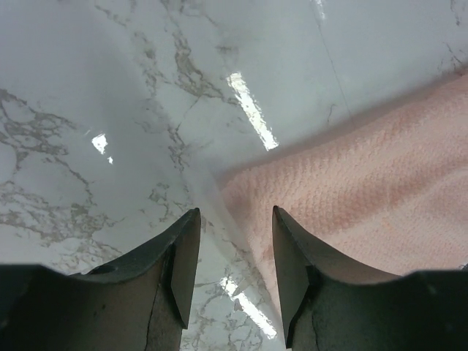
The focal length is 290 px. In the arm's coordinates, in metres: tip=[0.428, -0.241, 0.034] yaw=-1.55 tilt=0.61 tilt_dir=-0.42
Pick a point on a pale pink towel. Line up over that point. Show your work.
Pale pink towel: at (381, 191)
Spot straight below the gripper: (227, 201)
Offset right in the picture ≈ 0.105 m
Offset up in the picture ≈ -0.006 m, after correcting for the viewing angle (in raw pixels, the point is above the landing spot)
Picture right, in the arm's axes = (cos(yaw), sin(yaw)) = (cos(-1.55), sin(-1.55)) = (0.021, -1.000)
Picture up, in the arm's axes = (-sin(yaw), cos(yaw)) = (1.000, 0.021)
Move = offset right * picture right + offset up * picture up = 0.105 * (0.021, -1.000) + (-0.006) * (1.000, 0.021) = (-0.004, -0.105) m
Target = tip + move = (0.428, -0.241) + (-0.004, -0.105) = (0.424, -0.346) m
Distance to move = sqrt((-0.004)^2 + (-0.105)^2) = 0.105 m
Already lined up (within 0.02 m)? 0.105 >= 0.02, so no
